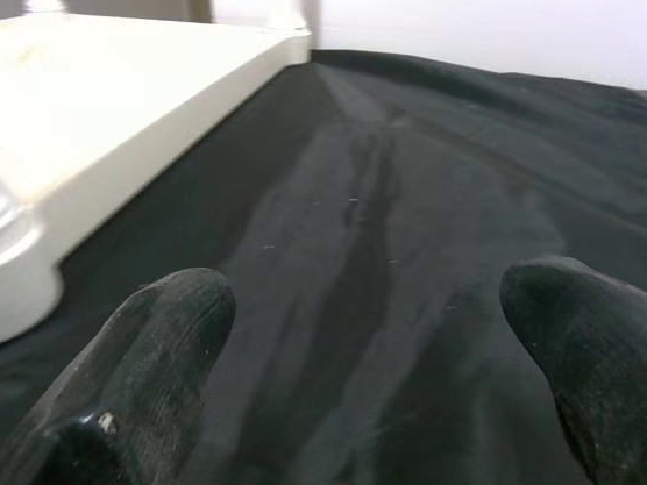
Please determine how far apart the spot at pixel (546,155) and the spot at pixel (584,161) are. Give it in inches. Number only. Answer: 1.2
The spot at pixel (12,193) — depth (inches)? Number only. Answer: 7.4
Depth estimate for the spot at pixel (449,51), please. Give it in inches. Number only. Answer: 23.0
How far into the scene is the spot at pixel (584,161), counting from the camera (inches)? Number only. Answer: 14.3
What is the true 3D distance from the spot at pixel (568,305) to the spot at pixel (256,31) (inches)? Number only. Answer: 22.0
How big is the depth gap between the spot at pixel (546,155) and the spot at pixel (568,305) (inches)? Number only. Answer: 11.4
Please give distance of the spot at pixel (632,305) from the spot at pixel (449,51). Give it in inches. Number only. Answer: 22.9
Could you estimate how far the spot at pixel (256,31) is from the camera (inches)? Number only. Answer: 22.0
